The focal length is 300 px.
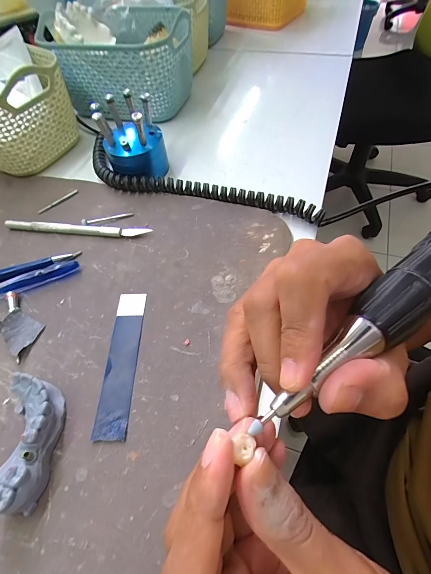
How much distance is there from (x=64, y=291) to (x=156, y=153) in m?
0.164

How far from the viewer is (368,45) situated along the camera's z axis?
208.2 cm

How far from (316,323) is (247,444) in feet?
0.170

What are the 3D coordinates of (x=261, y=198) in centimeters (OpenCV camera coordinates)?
(4.3, -8.2, 27.8)

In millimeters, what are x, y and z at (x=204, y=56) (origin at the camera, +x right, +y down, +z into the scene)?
(-17, -345, 450)

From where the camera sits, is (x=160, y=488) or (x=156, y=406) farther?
(x=156, y=406)

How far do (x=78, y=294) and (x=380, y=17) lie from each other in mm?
2786

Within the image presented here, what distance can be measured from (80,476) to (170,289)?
0.431ft

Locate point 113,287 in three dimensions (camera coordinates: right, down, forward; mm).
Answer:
(-82, 1, 242)

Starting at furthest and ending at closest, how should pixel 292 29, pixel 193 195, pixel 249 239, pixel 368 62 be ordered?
pixel 368 62 > pixel 292 29 > pixel 193 195 > pixel 249 239

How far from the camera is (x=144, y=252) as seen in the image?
0.262m

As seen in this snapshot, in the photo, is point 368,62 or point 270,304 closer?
point 270,304

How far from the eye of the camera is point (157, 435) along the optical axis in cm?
18.1

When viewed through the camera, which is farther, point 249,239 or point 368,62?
point 368,62

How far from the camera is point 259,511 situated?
0.103 metres

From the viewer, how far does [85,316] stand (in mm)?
229

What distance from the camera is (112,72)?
0.329 metres

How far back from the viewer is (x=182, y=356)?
8.16 inches

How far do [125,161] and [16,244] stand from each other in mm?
128

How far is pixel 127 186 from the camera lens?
30.0cm

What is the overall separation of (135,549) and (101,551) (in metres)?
0.018

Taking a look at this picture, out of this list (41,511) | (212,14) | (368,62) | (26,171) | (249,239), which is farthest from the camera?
(368,62)

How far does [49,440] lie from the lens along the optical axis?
177 mm
